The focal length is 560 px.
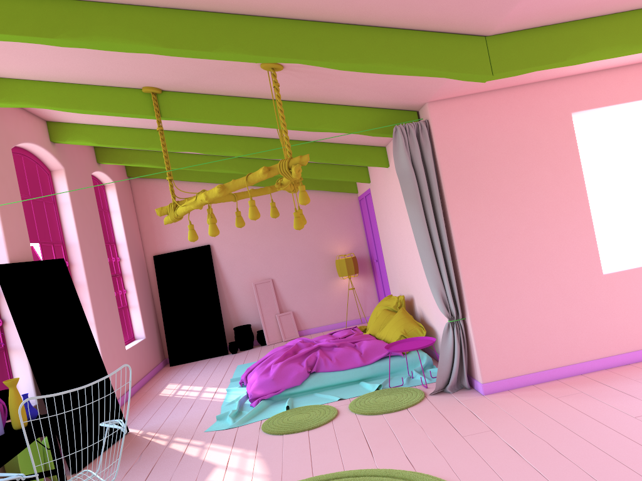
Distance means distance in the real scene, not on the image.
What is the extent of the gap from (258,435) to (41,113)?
485 cm

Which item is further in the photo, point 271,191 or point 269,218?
point 269,218

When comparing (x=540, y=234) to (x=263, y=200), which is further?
(x=263, y=200)

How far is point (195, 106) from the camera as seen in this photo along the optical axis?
5653 mm

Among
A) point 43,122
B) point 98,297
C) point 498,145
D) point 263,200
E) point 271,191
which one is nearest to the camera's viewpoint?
point 498,145

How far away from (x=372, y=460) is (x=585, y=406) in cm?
185

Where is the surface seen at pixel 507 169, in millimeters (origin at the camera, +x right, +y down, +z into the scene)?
(1843, -766, 5493)

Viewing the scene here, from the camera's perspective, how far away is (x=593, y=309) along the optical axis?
5.53 metres

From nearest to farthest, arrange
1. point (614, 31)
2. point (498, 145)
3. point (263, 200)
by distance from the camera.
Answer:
1. point (614, 31)
2. point (498, 145)
3. point (263, 200)

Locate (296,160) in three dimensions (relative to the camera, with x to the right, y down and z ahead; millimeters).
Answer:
(-198, -710, 4570)

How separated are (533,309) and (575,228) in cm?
91

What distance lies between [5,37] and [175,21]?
3.65ft

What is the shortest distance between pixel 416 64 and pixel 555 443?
2.90 metres

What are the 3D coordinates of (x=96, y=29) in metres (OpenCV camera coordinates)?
(-1.46, -1.41, 3.62)

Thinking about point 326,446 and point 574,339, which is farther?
point 574,339

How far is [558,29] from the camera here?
3789 millimetres

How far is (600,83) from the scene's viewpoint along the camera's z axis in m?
5.55

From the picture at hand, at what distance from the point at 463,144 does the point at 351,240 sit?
20.0ft

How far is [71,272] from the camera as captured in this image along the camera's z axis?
25.8 ft

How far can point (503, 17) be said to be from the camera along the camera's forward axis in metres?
3.46

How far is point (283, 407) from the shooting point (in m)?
6.41

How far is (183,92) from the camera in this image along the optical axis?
5656mm

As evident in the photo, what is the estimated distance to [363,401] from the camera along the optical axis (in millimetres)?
5941
